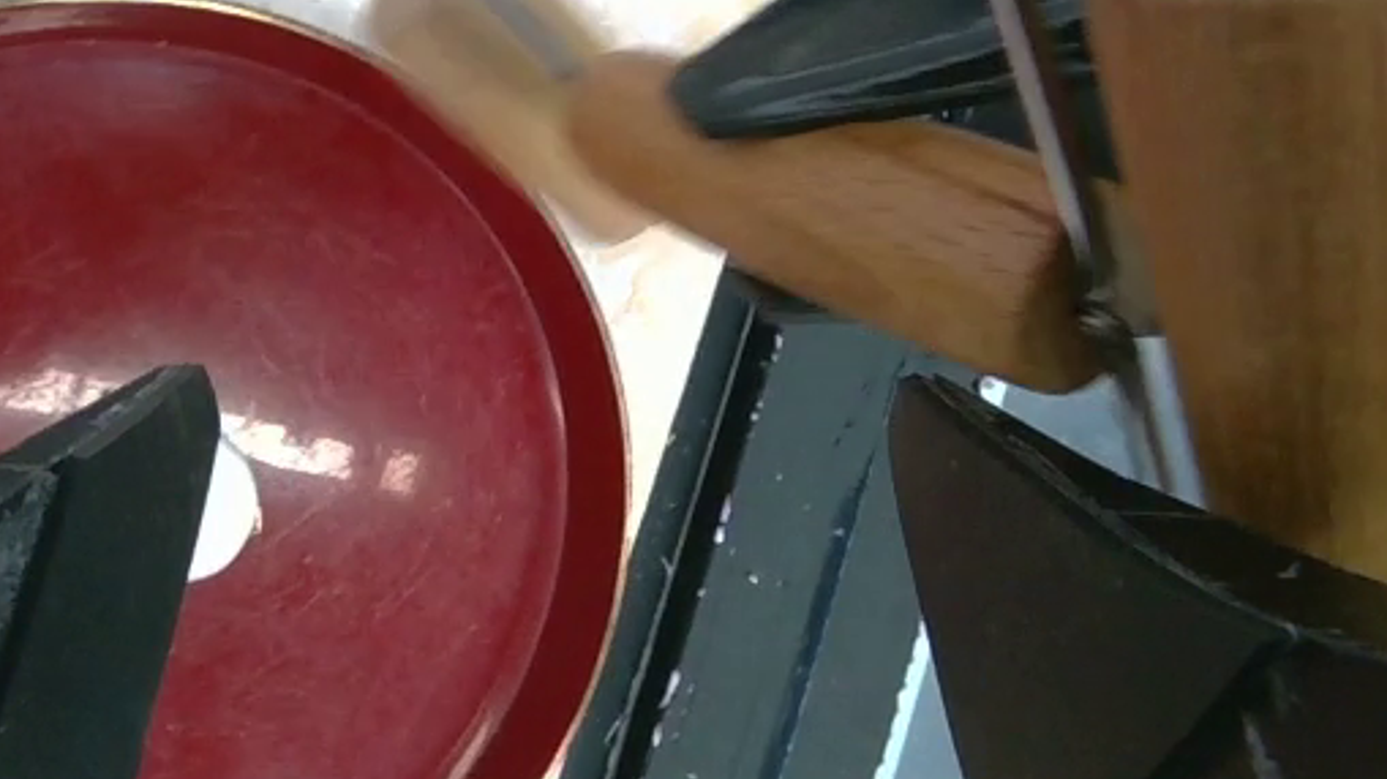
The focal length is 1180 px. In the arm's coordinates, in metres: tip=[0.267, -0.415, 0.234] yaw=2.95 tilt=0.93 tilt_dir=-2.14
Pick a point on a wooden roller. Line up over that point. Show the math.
Wooden roller: at (1385, 34)
Where the gripper would land: (209, 302)
Error right in the picture ≈ 0.016 m
Error up in the picture ≈ 0.036 m
Picture right, in the arm's axes = (cos(yaw), sin(yaw)) = (cos(2.95), sin(2.95)) = (-0.982, 0.190)
Picture up, in the arm's axes = (-sin(yaw), cos(yaw)) = (-0.190, -0.982)
Move = error right × picture right + error up × picture up = 0.016 × (-0.982, 0.190) + 0.036 × (-0.190, -0.982) = (-0.023, -0.032) m
Goal = tip + move = (0.267, -0.415) + (-0.023, -0.032) = (0.244, -0.447) m
Distance to move = √((-0.023)² + (-0.032)²) = 0.039 m
Lined up to begin with (within 0.02 m)? 0.039 ≥ 0.02, so no
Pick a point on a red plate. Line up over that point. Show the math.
Red plate: at (85, 186)
Where the gripper would land: (209, 302)
Error right in the picture ≈ -0.034 m
Error up in the picture ≈ 0.033 m
Picture right, in the arm's axes = (cos(yaw), sin(yaw)) = (cos(2.95), sin(2.95)) = (-0.982, 0.190)
Picture up, in the arm's axes = (-sin(yaw), cos(yaw)) = (-0.190, -0.982)
Move = error right × picture right + error up × picture up = -0.034 × (-0.982, 0.190) + 0.033 × (-0.190, -0.982) = (0.027, -0.039) m
Goal = tip + move = (0.267, -0.415) + (0.027, -0.039) = (0.294, -0.454) m
Distance to move = √(0.027² + (-0.039)²) = 0.047 m
Lined up to begin with (within 0.02 m)? 0.047 ≥ 0.02, so no
